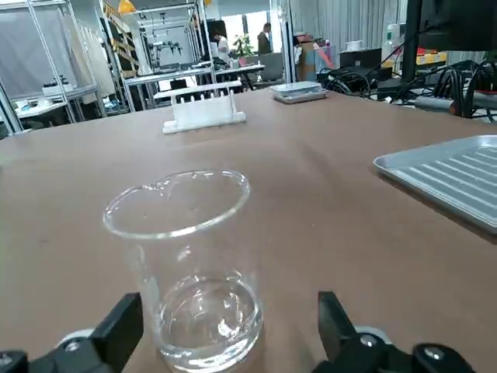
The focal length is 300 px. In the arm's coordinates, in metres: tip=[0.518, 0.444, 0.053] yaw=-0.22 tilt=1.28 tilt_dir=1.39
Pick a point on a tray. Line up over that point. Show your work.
Tray: pixel (454, 172)
Spot straight below the gripper: (246, 358)
Error right in the picture ≈ 0.244 m
Error up in the picture ≈ 0.206 m
Picture right, in the arm's axes = (cos(yaw), sin(yaw)) = (cos(-0.22), sin(-0.22)) = (0.976, -0.218)
Picture up, in the arm's axes = (-sin(yaw), cos(yaw)) = (0.218, 0.976)
Move = error right × picture right + error up × picture up = 0.244 × (0.976, -0.218) + 0.206 × (0.218, 0.976) = (0.283, 0.148) m
Goal = tip + move = (0.518, 0.444) + (0.283, 0.148) = (0.801, 0.592) m
Distance to move = √(0.283² + 0.148²) = 0.319 m
Lined up to begin with (within 0.02 m)? 0.319 ≥ 0.02, so no
